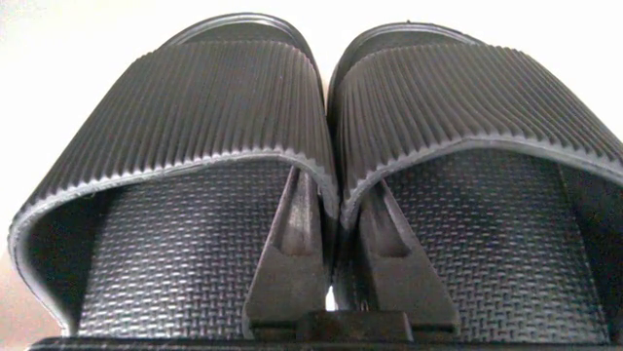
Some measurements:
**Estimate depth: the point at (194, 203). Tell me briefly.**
14.6 centimetres, roughly.

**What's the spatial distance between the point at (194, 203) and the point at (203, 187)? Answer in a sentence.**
My estimate is 0.9 centimetres.

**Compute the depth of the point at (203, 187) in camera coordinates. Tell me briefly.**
15.2 centimetres, roughly.

